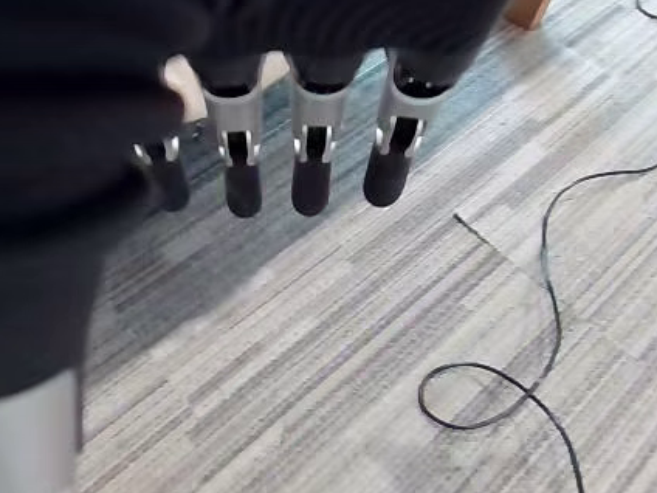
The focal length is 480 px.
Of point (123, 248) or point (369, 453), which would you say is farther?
point (123, 248)

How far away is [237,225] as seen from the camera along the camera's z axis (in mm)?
730

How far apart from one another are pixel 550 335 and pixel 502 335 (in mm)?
66

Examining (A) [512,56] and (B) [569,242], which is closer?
(B) [569,242]

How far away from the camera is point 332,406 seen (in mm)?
595

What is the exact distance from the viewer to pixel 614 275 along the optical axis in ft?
2.383

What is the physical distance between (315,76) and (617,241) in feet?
2.477

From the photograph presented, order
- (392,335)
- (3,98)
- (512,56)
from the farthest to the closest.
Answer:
(512,56), (392,335), (3,98)

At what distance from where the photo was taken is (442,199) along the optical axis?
78.2 centimetres

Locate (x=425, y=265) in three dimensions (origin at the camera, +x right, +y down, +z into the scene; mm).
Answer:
(140, 30, 715)

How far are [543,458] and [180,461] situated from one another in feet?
1.447

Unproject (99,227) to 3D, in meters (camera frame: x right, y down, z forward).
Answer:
(-0.033, -0.003, 0.070)

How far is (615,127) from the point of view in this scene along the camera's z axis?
880mm

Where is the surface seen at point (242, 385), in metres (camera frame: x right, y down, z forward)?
(-0.110, 0.178, 0.600)

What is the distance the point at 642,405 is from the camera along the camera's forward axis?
2.046ft

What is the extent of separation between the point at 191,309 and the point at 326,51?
23.83 inches

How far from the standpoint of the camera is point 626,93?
0.925 metres

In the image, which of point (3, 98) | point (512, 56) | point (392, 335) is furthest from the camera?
point (512, 56)

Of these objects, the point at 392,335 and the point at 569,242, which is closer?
the point at 392,335

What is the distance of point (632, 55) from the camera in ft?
3.213

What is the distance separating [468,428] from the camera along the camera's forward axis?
59.4 centimetres

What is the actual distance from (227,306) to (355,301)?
17.9 centimetres

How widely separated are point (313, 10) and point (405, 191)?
0.719 meters
